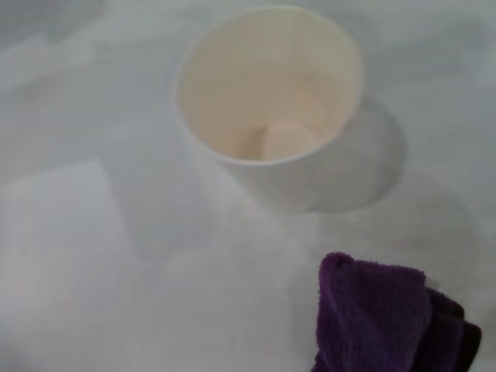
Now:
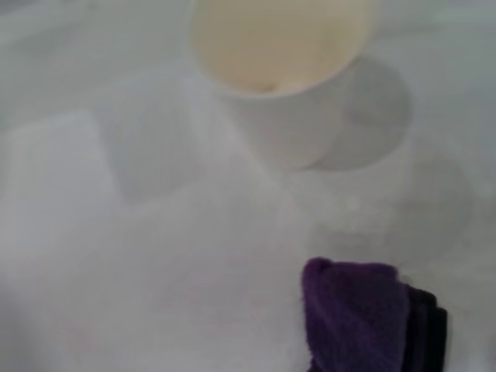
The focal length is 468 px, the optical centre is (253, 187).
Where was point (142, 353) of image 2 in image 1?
out of view
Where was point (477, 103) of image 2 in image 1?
out of view
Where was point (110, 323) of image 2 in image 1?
out of view
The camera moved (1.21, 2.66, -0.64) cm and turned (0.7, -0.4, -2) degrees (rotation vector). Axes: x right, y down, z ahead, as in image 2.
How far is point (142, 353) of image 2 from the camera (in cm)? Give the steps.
In image 1: out of view, so can't triangulate
Depth ≈ 21.3 cm
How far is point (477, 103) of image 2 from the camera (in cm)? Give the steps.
In image 1: out of view, so can't triangulate
Depth ≈ 23.6 cm
